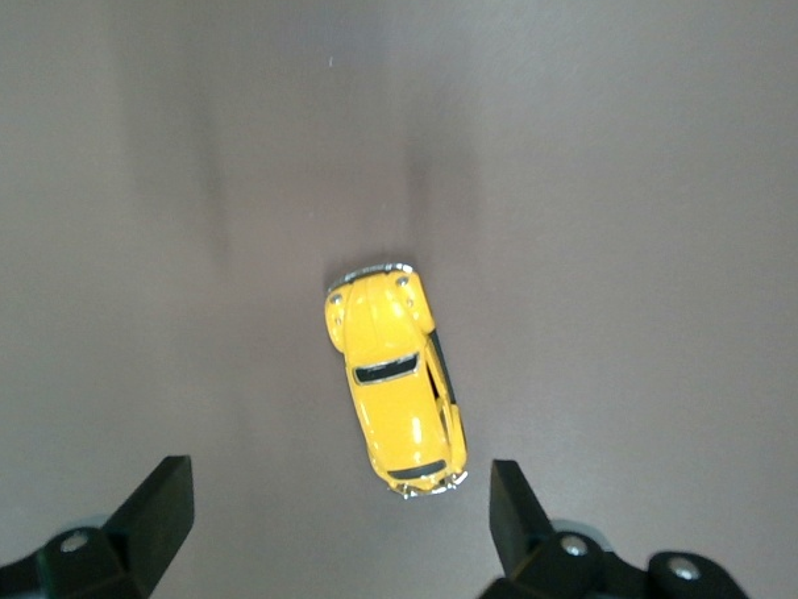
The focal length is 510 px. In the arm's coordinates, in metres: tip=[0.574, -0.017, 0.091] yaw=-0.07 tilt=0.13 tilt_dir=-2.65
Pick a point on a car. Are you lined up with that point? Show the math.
Car: pixel (394, 378)
Going straight down, the gripper lands at: (366, 403)
Offset right in the picture ~ 0.011 m
Offset up in the picture ~ 0.012 m
Picture right, in the arm's axes = (cos(yaw), sin(yaw)) = (cos(-0.07), sin(-0.07)) = (0.998, -0.070)
Picture up, in the arm's axes = (-sin(yaw), cos(yaw)) = (0.070, 0.998)
Move = offset right * picture right + offset up * picture up = 0.011 * (0.998, -0.070) + 0.012 * (0.070, 0.998) = (0.012, 0.011) m
Goal = tip + move = (0.574, -0.017) + (0.012, 0.011) = (0.586, -0.006) m
Distance to move = sqrt(0.012**2 + 0.011**2) = 0.016 m
Lined up (within 0.02 m)? 0.016 < 0.02, so yes
